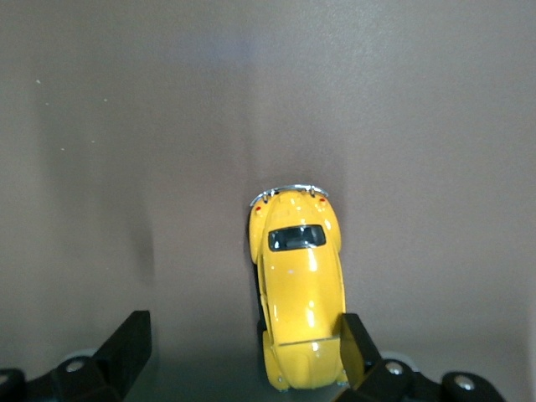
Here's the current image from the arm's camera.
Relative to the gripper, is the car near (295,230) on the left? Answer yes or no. No.
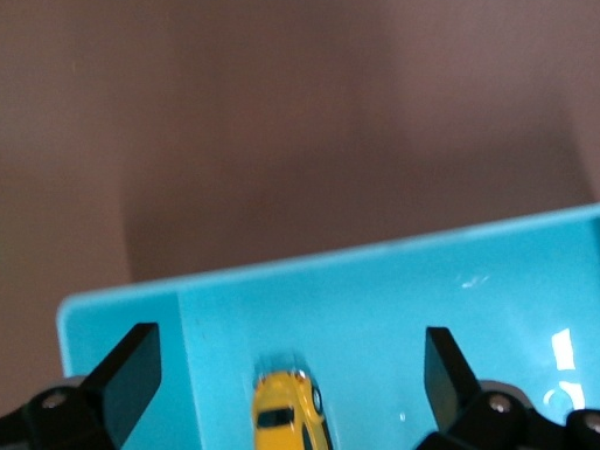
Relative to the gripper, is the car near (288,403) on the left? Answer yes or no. Yes.
